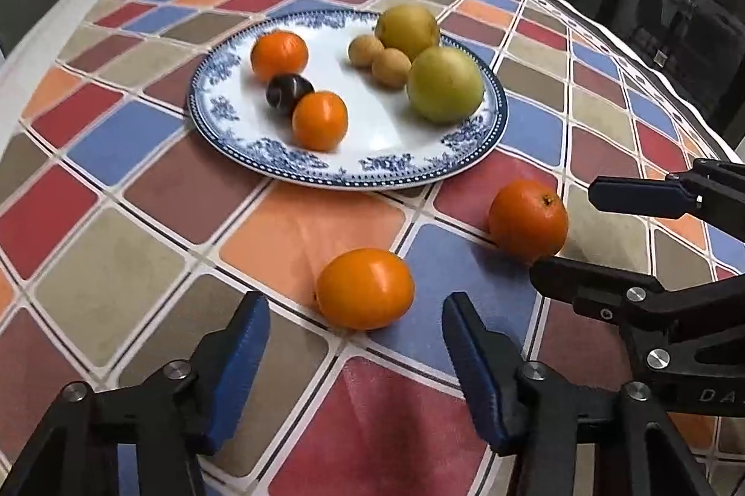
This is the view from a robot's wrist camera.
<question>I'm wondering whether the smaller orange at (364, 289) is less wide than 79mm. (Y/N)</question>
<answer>Y</answer>
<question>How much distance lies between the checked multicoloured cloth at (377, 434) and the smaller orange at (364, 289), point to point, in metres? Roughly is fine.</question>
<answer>The distance is about 0.06m.</answer>
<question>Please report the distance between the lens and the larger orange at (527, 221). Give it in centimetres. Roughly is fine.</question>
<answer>It's about 15cm away.</answer>
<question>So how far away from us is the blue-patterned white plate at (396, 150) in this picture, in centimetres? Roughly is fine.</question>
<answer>Roughly 21cm from the viewpoint.</answer>
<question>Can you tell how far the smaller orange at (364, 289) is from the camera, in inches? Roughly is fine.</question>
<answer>It's roughly 5in from the lens.</answer>
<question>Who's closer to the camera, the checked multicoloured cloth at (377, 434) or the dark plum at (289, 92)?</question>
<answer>The closer one is the checked multicoloured cloth.</answer>
